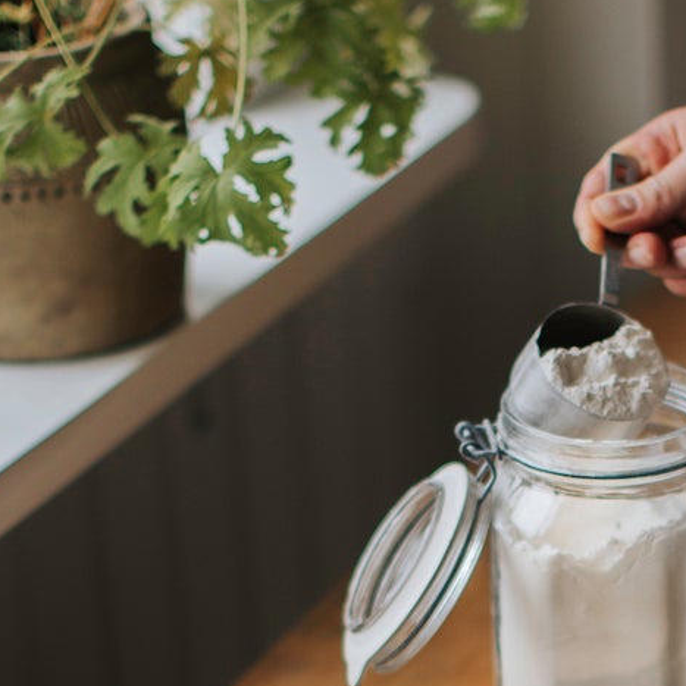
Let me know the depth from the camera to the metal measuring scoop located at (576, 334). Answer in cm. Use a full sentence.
The z-distance from the camera to the metal measuring scoop located at (576, 334) is 153.0cm.

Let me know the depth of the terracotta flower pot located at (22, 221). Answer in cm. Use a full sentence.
The z-distance from the camera to the terracotta flower pot located at (22, 221) is 171.9cm.

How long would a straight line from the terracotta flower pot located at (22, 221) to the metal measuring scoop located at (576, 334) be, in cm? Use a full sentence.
A straight line from the terracotta flower pot located at (22, 221) to the metal measuring scoop located at (576, 334) would be 34.4cm long.

